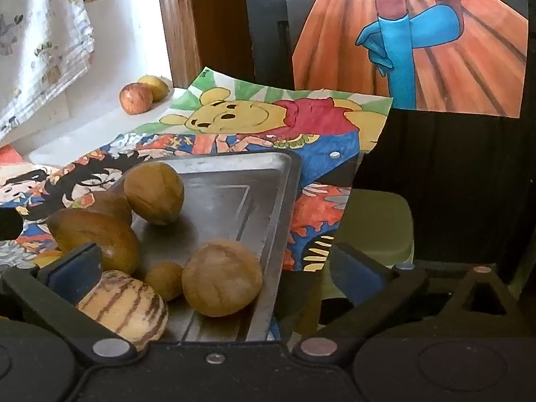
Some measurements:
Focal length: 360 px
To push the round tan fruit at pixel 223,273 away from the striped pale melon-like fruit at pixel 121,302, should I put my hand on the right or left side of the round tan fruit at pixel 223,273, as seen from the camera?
left

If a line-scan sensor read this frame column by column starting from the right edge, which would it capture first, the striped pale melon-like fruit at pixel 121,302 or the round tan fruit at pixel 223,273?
the round tan fruit

